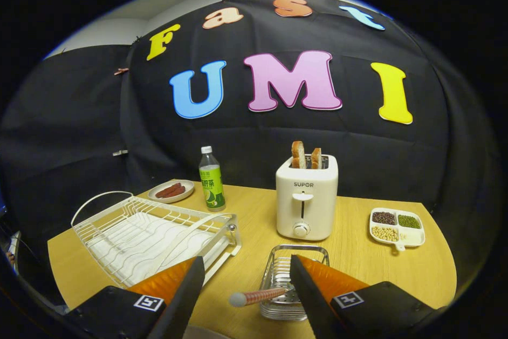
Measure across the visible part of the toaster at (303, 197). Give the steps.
Real size ≈ 11.3 cm
Edge pixels: (276, 197), (336, 197)
Apparent size = 336 - 276 = 60 px
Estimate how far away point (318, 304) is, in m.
0.073
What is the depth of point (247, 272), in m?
0.280
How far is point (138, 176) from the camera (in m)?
0.961
